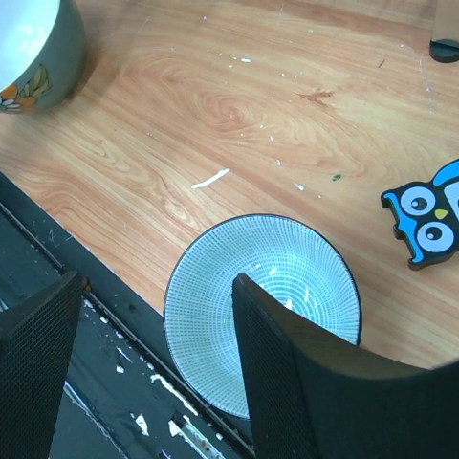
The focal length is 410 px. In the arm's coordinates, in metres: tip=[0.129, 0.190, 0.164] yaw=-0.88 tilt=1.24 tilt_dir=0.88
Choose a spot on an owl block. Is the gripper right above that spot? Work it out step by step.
Owl block: pixel (458, 212)
Spot straight below the gripper: (273, 320)
Offset right in the image ≈ 0.113 m
Offset up in the image ≈ 0.051 m
Image right, in the arm's axes = (cos(yaw), sin(yaw)) = (cos(-0.88), sin(-0.88)) = (0.637, -0.771)
Image up, in the arm's axes = (-sin(yaw), cos(yaw)) = (0.771, 0.637)
Move = offset right × image right + offset up × image up = 0.113 × (0.637, -0.771) + 0.051 × (0.771, 0.637) = (0.111, -0.055) m
Target = tip + move = (0.129, 0.190) + (0.111, -0.055) = (0.240, 0.135) m
Length of the move = √(0.111² + (-0.055)²) = 0.124 m
Lined up (within 0.02 m)? 0.124 ≥ 0.02, so no
